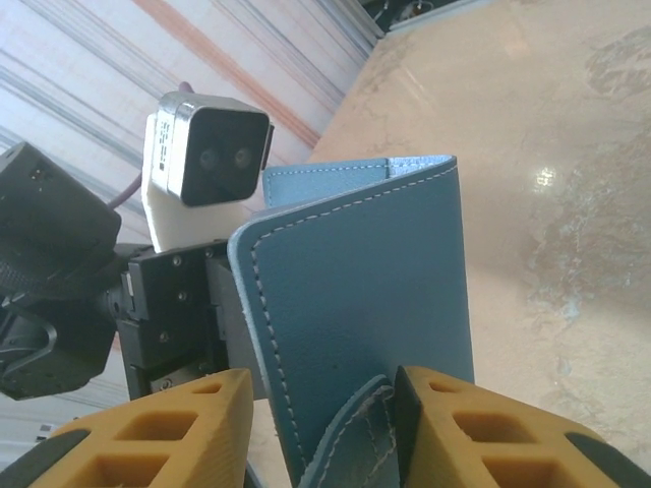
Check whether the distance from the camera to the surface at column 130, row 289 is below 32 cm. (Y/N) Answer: Y
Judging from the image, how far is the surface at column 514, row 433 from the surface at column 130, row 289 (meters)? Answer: ~0.144 m
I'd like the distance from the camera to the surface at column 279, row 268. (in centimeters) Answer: ~7.3 cm
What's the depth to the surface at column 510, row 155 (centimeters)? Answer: ~42.0 cm
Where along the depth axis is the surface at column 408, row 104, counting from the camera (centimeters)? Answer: ~60.7 cm
